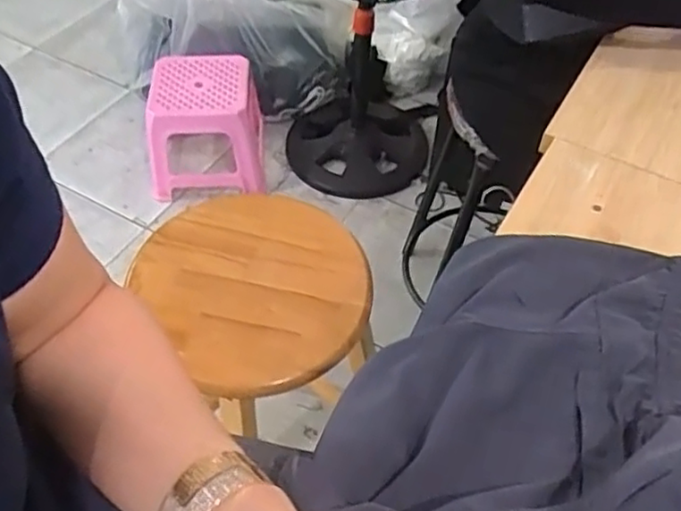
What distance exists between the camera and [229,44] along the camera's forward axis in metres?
1.654

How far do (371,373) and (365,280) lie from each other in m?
0.270

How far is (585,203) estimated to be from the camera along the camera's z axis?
675mm

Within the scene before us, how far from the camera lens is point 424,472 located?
46.7 centimetres

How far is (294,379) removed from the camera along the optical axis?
73.2 cm

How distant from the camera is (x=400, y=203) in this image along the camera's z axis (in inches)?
67.70

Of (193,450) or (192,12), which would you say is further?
(192,12)

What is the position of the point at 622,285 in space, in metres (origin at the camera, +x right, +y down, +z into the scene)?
(0.237, 0.025, 0.574)

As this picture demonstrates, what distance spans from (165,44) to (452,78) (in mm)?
926

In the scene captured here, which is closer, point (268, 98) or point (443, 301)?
point (443, 301)

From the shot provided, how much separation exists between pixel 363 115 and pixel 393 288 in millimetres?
520

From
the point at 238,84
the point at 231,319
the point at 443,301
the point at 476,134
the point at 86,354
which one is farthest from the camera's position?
the point at 238,84

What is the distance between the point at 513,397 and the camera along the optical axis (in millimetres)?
512

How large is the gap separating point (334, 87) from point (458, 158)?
404mm

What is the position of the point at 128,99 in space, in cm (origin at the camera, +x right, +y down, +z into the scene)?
(-57.3, -42.1, 184.8)

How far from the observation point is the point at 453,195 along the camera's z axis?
171.6 centimetres

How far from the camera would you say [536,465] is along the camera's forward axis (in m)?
0.478

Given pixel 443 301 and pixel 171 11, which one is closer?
pixel 443 301

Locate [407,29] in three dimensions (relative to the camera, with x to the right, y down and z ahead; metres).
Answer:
(0.183, -0.615, 1.860)

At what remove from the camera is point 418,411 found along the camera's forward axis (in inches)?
19.77

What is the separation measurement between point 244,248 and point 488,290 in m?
0.354

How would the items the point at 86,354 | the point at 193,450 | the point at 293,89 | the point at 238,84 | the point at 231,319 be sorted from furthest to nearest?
the point at 293,89
the point at 238,84
the point at 231,319
the point at 86,354
the point at 193,450

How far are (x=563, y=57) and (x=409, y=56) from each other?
3.762ft
